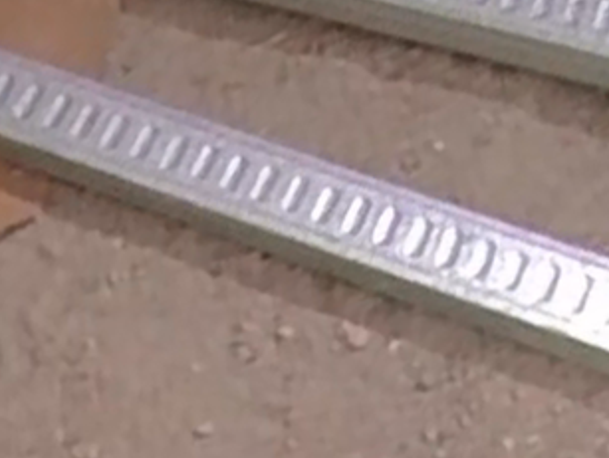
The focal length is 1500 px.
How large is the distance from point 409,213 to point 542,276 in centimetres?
5.2

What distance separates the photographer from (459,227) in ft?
1.715

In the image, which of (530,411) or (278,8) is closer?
(530,411)

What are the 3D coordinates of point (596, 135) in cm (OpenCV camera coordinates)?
(11.0, -3.5, 56.3)

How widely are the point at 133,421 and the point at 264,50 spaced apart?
158 mm

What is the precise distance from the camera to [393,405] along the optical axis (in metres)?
0.519

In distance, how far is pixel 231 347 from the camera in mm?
533

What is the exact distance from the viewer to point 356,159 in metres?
0.557

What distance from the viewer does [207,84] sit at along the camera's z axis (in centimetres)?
58.7

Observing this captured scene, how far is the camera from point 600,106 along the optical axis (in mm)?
567

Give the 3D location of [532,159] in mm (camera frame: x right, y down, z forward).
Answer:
(85, -26, 559)

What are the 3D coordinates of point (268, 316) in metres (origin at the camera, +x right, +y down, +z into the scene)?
(-0.013, 0.031, 0.538)

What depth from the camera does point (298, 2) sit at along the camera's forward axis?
0.583 m

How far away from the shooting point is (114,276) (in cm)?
55.0

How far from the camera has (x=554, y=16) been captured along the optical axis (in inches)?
21.93

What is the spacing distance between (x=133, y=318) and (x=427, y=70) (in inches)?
5.82

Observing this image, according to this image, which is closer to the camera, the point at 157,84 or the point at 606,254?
the point at 606,254

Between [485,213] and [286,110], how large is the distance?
3.58 inches

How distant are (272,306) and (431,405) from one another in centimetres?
6.9

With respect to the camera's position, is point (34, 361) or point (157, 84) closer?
point (34, 361)

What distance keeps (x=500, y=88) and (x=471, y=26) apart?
0.026 metres
